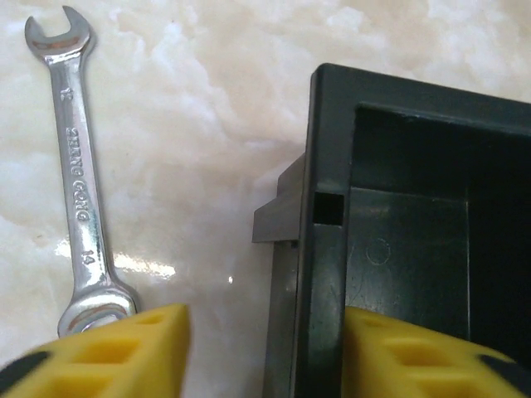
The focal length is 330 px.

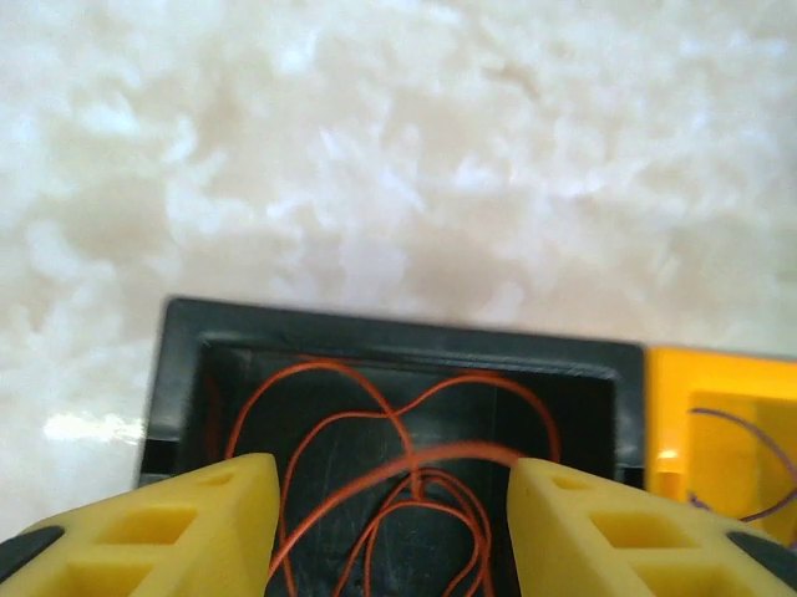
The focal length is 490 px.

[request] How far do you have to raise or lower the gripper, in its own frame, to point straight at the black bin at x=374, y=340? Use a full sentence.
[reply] In gripper coordinates, the vertical delta from the gripper's pointing axis to the black bin at x=374, y=340 is 0.013 m up.
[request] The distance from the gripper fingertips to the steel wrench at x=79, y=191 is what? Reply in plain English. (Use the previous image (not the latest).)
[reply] Straight-line range from the fingertips to the steel wrench at x=79, y=191: 0.094 m.
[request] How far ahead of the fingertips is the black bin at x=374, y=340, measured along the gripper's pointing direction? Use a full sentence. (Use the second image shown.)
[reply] Looking down the gripper's axis, the fingertips are behind the black bin at x=374, y=340 by 0.031 m.
